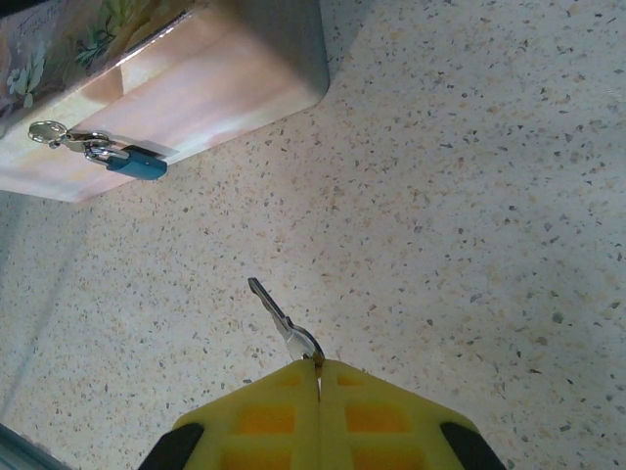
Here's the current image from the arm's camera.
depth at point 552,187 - 14.5 cm
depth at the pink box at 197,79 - 16.7 cm
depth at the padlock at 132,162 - 21.6 cm
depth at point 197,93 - 17.8 cm
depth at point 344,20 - 19.9 cm
